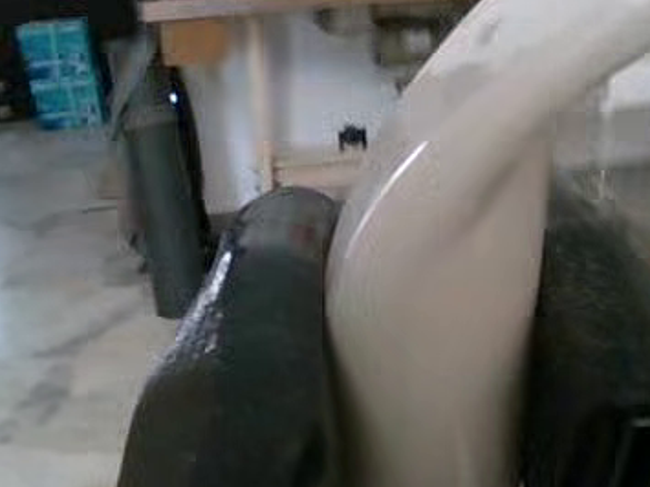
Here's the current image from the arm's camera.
### How far off is point 409,313 from whoever took this picture (millimeters)?
63

### How far away from the viewer does point 365,478 sit (millimeters)?
73

### How far away does point 445,372 sit from the point where this was shot (millimeters)?
66

### What's the camera's distance to point 440,323 (millimeters)?
63

### At what distance from the camera does point 394,352 appear (millimeters)?
65

### Estimate, in the real 3D scene, the distance from point 535,301 to point 409,313. Measure in millimeters.
13

### What's the depth of point 407,249 in this frame (millimeters)?
61

